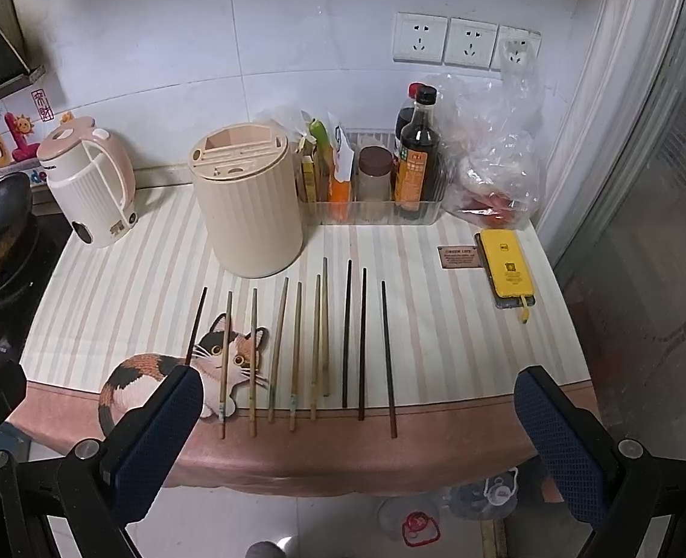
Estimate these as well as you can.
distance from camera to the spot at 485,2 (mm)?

450 millimeters.

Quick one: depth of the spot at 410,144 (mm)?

551 millimeters.

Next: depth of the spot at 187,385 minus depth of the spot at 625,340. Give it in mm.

-446 millimeters.

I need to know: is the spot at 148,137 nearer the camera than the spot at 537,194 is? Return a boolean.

False

